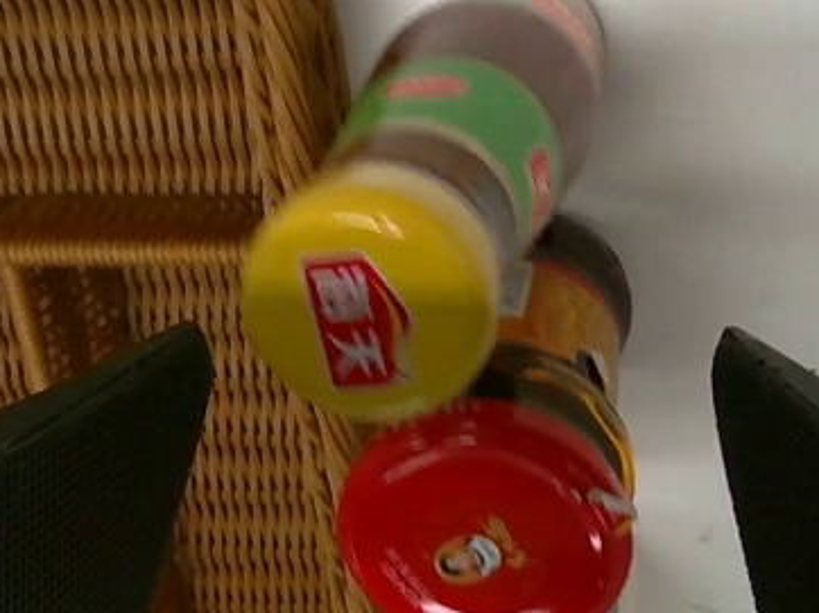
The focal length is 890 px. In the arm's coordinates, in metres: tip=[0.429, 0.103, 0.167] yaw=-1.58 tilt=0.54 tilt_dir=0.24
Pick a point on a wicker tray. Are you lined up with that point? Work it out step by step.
Wicker tray: at (55, 39)
Spot straight below the gripper: (547, 131)
Error right in the image ≈ -0.166 m
Error up in the image ≈ 0.026 m
Image right, in the arm's axes = (cos(yaw), sin(yaw)) = (cos(-1.58), sin(-1.58)) = (-0.009, -1.000)
Image up, in the arm's axes = (-sin(yaw), cos(yaw)) = (1.000, -0.009)
Move = error right × image right + error up × image up = -0.166 × (-0.009, -1.000) + 0.026 × (1.000, -0.009) = (0.027, 0.166) m
New position = tip + move = (0.429, 0.103) + (0.027, 0.166) = (0.456, 0.269) m
Length of the move = √(0.027² + 0.166²) = 0.168 m
Lined up (within 0.02 m)? 0.168 ≥ 0.02, so no
